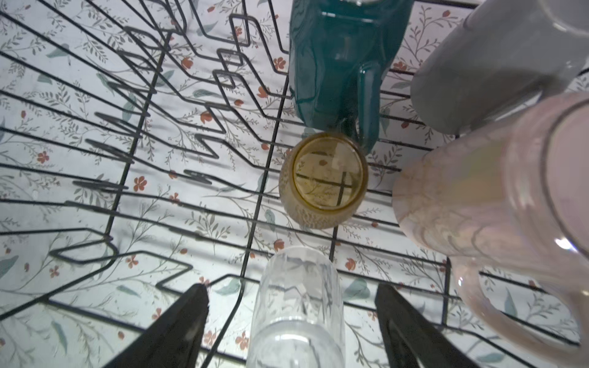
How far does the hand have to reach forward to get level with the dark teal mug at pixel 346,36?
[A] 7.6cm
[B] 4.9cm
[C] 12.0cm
A
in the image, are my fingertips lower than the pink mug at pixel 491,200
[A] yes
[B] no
A
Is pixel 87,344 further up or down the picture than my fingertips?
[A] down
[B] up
A
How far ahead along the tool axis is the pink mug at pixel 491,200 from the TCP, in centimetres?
2.3cm.
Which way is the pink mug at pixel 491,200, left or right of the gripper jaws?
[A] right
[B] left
A
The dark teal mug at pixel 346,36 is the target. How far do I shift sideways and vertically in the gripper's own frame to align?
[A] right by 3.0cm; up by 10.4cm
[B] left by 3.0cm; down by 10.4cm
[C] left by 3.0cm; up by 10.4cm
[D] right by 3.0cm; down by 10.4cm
A
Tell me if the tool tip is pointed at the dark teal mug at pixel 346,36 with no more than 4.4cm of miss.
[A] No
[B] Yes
A
